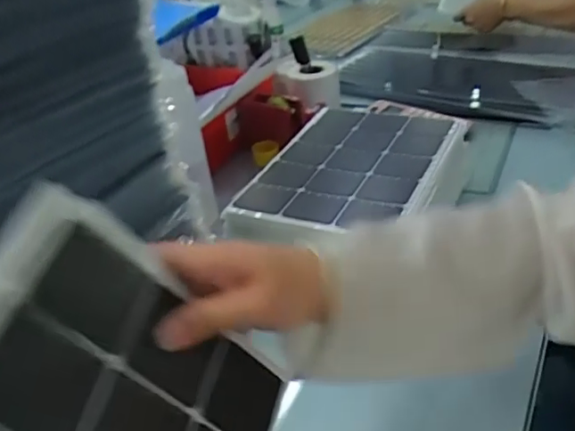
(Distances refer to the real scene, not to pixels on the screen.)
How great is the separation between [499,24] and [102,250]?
1079 mm

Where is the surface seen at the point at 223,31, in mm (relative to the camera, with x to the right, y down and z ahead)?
(-115, -331, 1037)

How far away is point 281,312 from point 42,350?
125 mm

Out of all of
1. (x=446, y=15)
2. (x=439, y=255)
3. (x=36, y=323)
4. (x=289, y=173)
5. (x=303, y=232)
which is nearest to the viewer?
(x=36, y=323)

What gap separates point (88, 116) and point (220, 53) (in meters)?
0.607

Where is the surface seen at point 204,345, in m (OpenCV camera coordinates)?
(-0.047, 0.074, 0.325)

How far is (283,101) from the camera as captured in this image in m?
0.869

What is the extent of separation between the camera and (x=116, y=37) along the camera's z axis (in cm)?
50.4

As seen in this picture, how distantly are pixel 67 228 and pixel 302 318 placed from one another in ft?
0.451

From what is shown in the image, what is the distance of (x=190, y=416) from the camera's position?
317mm

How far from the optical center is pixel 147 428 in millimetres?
297

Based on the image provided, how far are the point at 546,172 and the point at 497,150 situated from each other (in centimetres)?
9.2

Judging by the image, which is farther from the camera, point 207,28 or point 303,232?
point 207,28

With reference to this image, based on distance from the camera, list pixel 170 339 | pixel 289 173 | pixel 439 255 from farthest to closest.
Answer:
pixel 289 173 → pixel 439 255 → pixel 170 339

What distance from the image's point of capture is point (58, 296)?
0.921ft

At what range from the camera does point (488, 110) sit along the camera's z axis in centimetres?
86.1

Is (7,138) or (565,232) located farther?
(7,138)

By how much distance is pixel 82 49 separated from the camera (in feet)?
1.566

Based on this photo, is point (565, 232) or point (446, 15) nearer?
point (565, 232)

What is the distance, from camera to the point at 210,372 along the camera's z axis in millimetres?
332

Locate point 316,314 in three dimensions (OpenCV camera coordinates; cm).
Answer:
(1.7, 5.9, 33.7)

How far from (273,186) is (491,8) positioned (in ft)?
3.018

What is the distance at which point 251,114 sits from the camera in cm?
86.9
